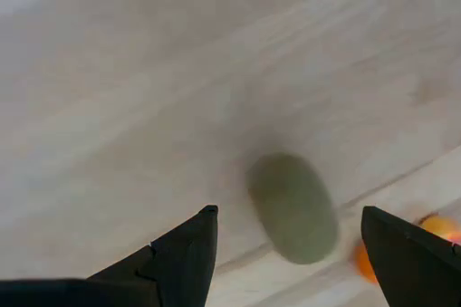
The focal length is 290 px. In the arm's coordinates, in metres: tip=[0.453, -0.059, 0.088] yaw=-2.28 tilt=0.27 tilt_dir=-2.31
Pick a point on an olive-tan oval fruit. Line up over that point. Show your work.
Olive-tan oval fruit: at (292, 193)
Going straight down, the gripper lands at: (241, 149)
Error right in the picture: about 0.034 m
Error up in the picture: about -0.035 m
Picture right, in the arm's axes = (cos(yaw), sin(yaw)) = (cos(-2.28), sin(-2.28)) = (-0.651, -0.759)
Picture up, in the arm's axes = (-sin(yaw), cos(yaw)) = (0.759, -0.651)
Move = error right * picture right + error up * picture up = 0.034 * (-0.651, -0.759) + (-0.035) * (0.759, -0.651) = (-0.049, -0.003) m
New position = tip + move = (0.453, -0.059) + (-0.049, -0.003) = (0.404, -0.062) m
Length of the move = sqrt((-0.049)^2 + (-0.003)^2) = 0.049 m
Lined up already (within 0.02 m)? 0.049 >= 0.02, so no
